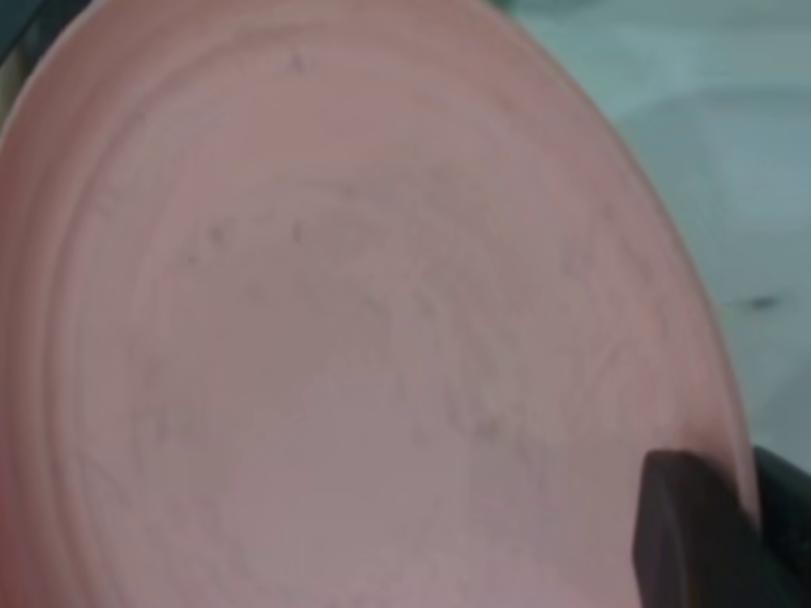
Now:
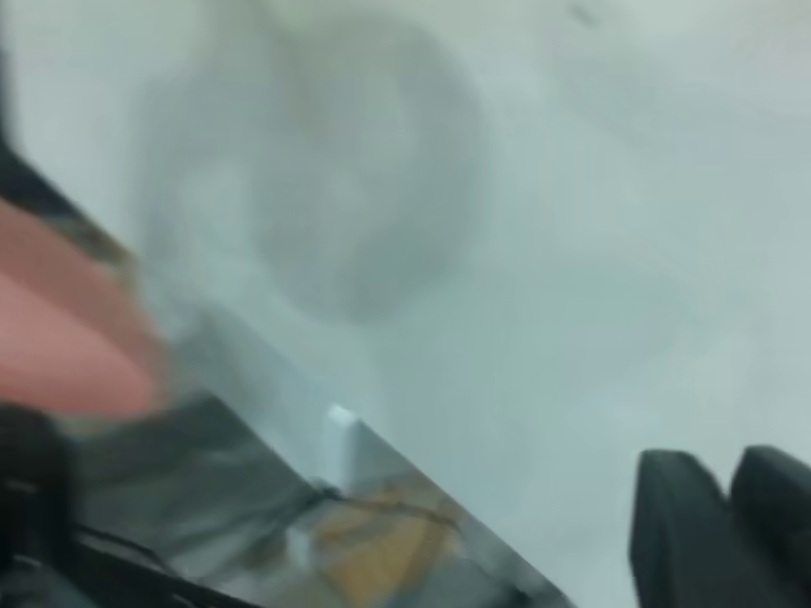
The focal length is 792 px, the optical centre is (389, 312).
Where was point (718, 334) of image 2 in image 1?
out of view
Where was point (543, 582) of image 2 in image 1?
out of view
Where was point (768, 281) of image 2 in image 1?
out of view
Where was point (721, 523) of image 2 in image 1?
on the gripper
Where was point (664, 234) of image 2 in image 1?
out of view
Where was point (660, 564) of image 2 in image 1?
on the gripper
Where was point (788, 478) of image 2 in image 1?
on the gripper
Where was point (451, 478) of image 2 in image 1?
out of view
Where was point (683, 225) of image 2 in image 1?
out of view
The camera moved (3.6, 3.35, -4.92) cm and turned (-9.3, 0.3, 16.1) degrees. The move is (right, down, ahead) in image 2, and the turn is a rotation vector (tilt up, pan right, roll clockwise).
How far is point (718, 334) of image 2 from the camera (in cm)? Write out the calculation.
Same point in image 1: out of view, so can't triangulate
Depth ~ 26.4 cm
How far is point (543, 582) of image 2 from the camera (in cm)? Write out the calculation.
Same point in image 1: out of view, so can't triangulate
Depth ~ 35.9 cm
